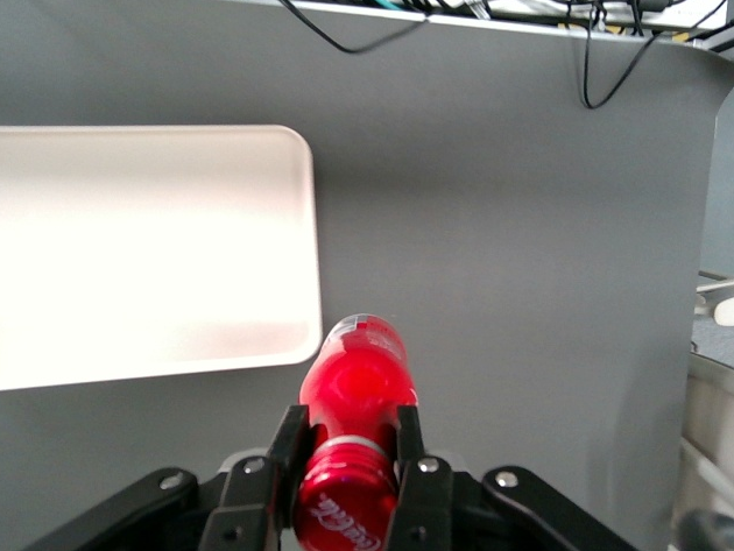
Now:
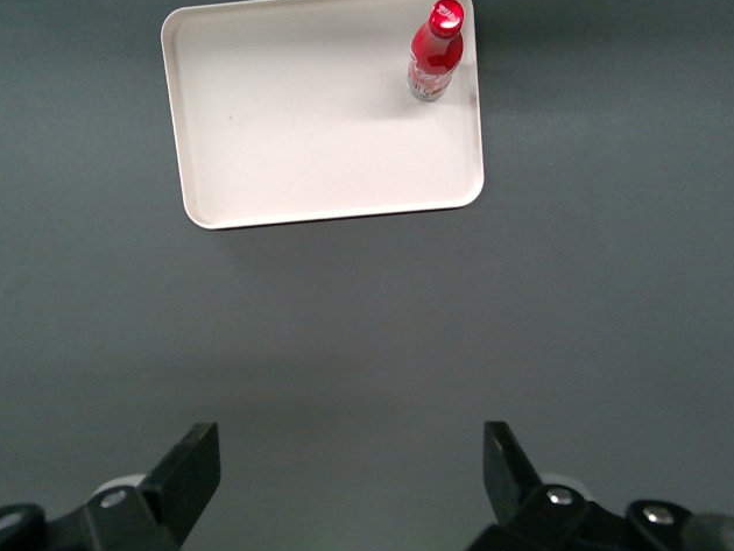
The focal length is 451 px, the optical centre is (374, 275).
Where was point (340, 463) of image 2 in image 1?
out of view
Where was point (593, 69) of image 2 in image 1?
[437, 223]
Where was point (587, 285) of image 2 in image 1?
[428, 440]
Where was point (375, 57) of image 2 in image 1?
[200, 199]
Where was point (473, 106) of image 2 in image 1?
[310, 257]
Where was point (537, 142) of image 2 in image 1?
[379, 296]
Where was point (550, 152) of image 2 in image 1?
[392, 305]
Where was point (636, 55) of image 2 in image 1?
[479, 211]
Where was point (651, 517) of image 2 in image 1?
on the gripper
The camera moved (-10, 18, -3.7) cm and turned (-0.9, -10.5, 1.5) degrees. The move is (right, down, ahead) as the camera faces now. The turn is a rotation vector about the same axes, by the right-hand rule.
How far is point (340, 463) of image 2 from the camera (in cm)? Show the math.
Same point in image 1: out of view, so can't triangulate
Depth by eye ≈ 60.1 cm
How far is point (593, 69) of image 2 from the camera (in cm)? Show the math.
Same point in image 1: (437, 223)
Lens distortion: small
Corrected for the turn = (437, 223) rotated by (0.9, 10.5, -1.5) degrees = (523, 211)
Shift in y = 211 − 69 = 142 px
Pixels from centre = 211 − 275 = -64 px
Depth = (focal length × move down − pixels from centre × move ahead) ÷ shift = (451 × 18 − (-64) × (-3.7)) ÷ 142 = (8118 − 236.8) ÷ 142 = 7881.2 ÷ 142 = 55.5 cm
